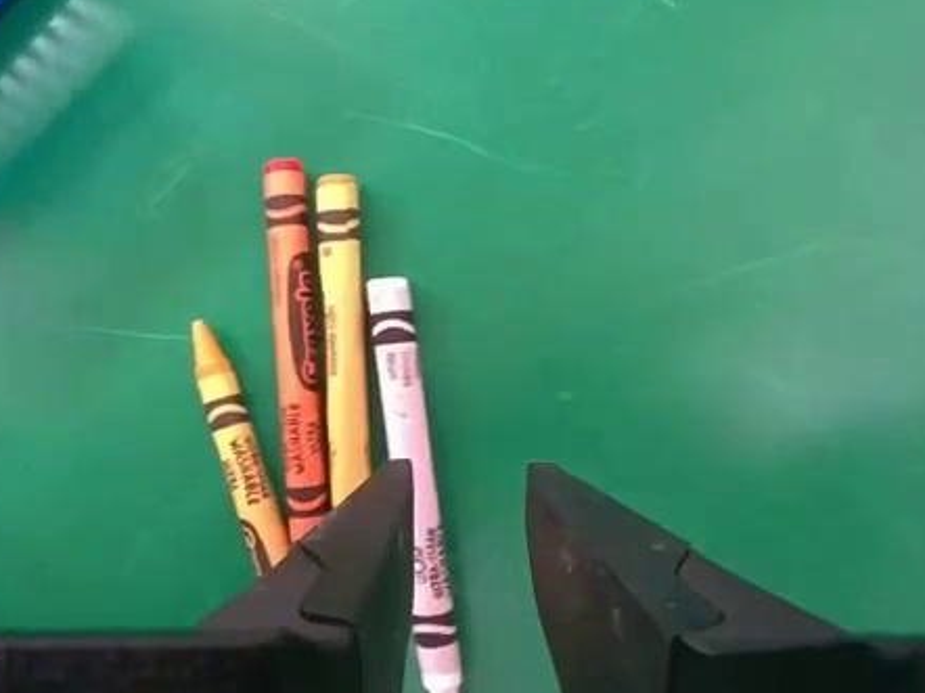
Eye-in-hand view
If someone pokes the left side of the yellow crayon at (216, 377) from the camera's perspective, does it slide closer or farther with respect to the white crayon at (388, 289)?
closer
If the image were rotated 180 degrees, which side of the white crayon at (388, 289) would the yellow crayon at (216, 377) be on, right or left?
right
